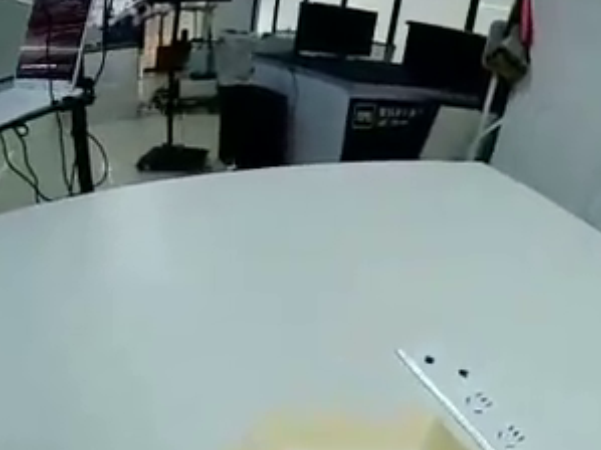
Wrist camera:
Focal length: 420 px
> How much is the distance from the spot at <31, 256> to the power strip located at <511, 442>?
About 0.540 metres.
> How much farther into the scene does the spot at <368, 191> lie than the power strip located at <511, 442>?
0.417 metres more distance.
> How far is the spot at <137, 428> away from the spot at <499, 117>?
That's roughly 2.626 metres.
